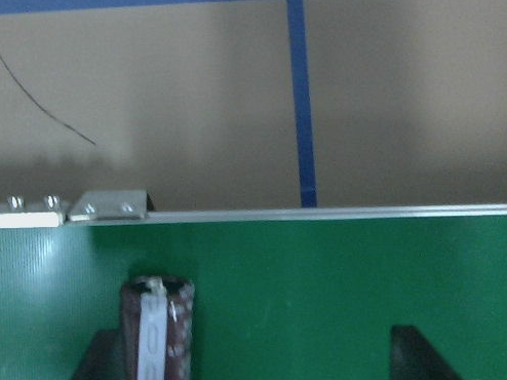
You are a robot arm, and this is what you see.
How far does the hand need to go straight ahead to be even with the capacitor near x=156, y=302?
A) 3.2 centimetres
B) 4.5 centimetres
B) 4.5 centimetres
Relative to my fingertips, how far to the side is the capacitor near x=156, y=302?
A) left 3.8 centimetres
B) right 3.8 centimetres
A) left 3.8 centimetres
